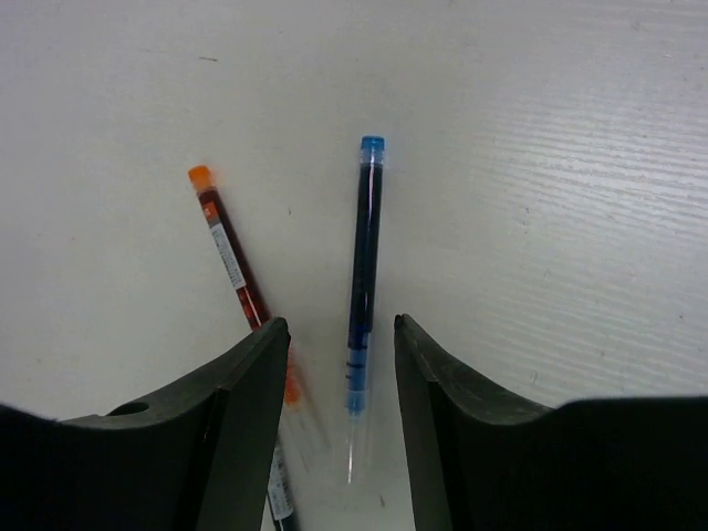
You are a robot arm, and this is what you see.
How far off is the point at (605, 358) from whoever took this picture (m)? No need to be exact. Tell me briefly. Depth: 0.16 m.
Along the viewing direction, how far away is the point at (610, 79) (m)? No need to be exact. Answer in a sentence. The point at (610, 79) sits about 0.16 m away.
I want the one farther from the camera, the point at (245, 320) or the point at (270, 426). Answer in a sentence. It would be the point at (245, 320).
Tell me which of the point at (176, 328) and the point at (367, 166) is more distant from the lens. Answer in a sentence. The point at (176, 328) is more distant.
the depth at the point at (229, 133) (m)? No need to be exact. Tell me briefly. Roughly 0.20 m.
What is the distance between the point at (610, 79) and the point at (176, 328), measured point to point (m)? No need to be exact. Tell me briefly. approx 0.21 m
